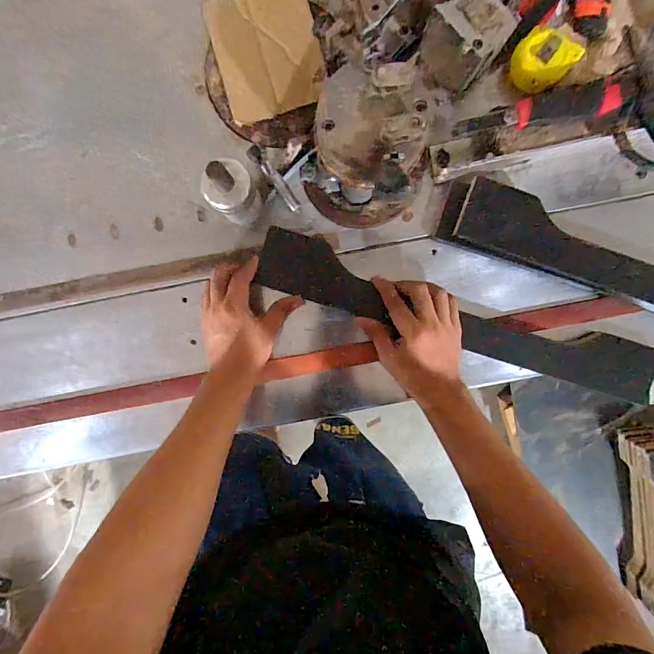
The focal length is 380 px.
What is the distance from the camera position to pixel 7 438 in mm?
576

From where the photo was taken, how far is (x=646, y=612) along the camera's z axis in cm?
134.4

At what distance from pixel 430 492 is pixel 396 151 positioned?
114.0 cm

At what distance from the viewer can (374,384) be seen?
54.7cm

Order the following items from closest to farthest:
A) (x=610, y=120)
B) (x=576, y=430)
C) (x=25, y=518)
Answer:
(x=610, y=120)
(x=576, y=430)
(x=25, y=518)

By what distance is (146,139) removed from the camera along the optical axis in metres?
0.52

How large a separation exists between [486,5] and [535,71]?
10.7cm

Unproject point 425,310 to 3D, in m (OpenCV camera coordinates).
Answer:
(0.122, -0.021, 0.474)

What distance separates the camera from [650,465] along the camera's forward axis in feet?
4.05

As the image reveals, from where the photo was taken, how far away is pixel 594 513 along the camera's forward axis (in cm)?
127.5

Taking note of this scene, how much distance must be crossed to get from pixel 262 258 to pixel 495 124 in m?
0.34

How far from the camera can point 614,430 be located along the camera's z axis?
1.28 metres

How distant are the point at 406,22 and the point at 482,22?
105 millimetres

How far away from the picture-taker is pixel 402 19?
0.48 metres

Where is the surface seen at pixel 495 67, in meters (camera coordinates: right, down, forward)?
(0.229, -0.352, 0.522)

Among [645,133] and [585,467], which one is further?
[585,467]

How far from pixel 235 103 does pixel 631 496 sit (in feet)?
5.50

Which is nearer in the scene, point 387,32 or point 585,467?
point 387,32

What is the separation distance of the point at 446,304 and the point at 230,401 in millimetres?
286

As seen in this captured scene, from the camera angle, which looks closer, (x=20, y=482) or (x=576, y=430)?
(x=576, y=430)

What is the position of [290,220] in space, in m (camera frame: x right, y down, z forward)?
(-0.049, -0.143, 0.518)

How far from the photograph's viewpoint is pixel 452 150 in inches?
19.77

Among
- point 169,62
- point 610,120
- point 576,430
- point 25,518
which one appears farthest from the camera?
point 25,518
